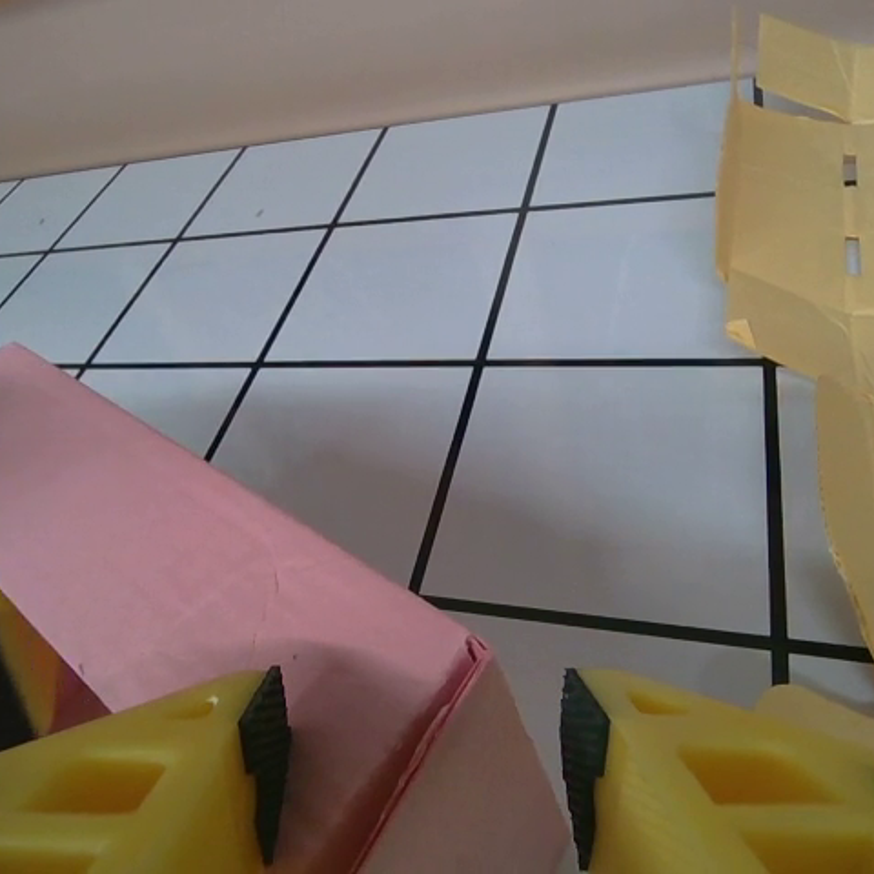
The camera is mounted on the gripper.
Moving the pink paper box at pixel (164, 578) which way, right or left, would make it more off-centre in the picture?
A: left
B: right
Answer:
A
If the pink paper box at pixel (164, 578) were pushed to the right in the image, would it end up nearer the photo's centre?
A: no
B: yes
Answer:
B
